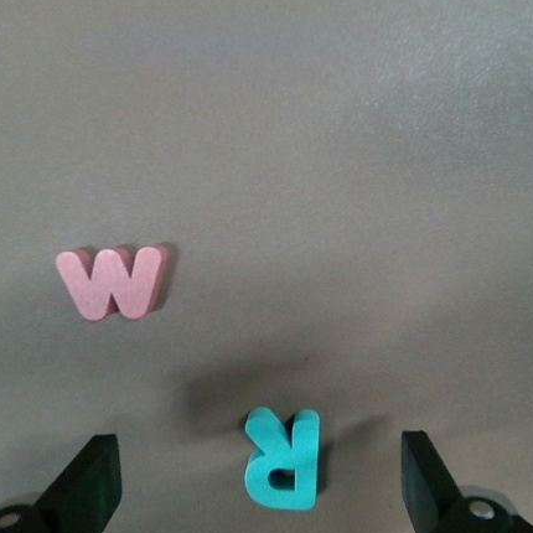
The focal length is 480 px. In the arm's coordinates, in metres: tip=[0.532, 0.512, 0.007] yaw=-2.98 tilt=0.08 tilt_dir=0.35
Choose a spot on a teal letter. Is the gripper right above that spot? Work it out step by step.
Teal letter: at (280, 479)
Where the gripper would land: (261, 438)
Offset right in the picture ≈ 0.005 m
Offset up in the picture ≈ -0.017 m
Picture right, in the arm's axes = (cos(yaw), sin(yaw)) = (cos(-2.98), sin(-2.98)) = (-0.987, -0.161)
Picture up, in the arm's axes = (-sin(yaw), cos(yaw)) = (0.161, -0.987)
Move = offset right × picture right + offset up × picture up = 0.005 × (-0.987, -0.161) + (-0.017) × (0.161, -0.987) = (-0.008, 0.016) m
Target = tip + move = (0.532, 0.512) + (-0.008, 0.016) = (0.524, 0.528) m
Distance to move = √((-0.008)² + 0.016²) = 0.018 m
Lined up (within 0.02 m)? 0.018 < 0.02, so yes
